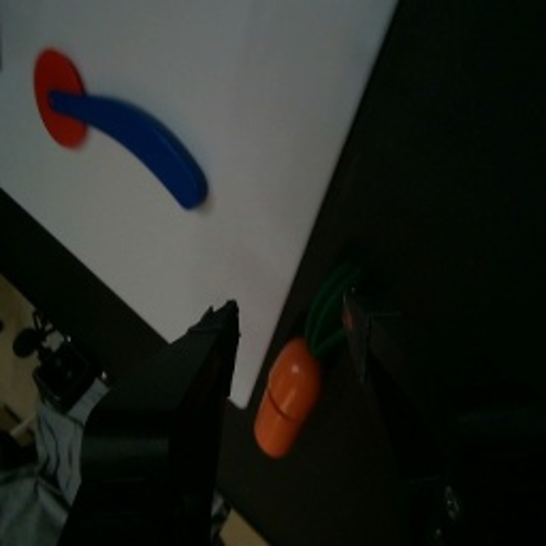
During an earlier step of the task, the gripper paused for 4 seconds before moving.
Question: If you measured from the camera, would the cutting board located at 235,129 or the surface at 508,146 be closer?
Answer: surface at 508,146

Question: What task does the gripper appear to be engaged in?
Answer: The gripper appears to be reaching for a toy carrot.

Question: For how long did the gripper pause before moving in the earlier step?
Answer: 4 seconds

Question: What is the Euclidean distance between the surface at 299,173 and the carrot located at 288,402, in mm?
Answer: 119

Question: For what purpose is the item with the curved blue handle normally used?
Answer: Cutting food, such as pizza

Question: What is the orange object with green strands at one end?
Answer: A toy carrot

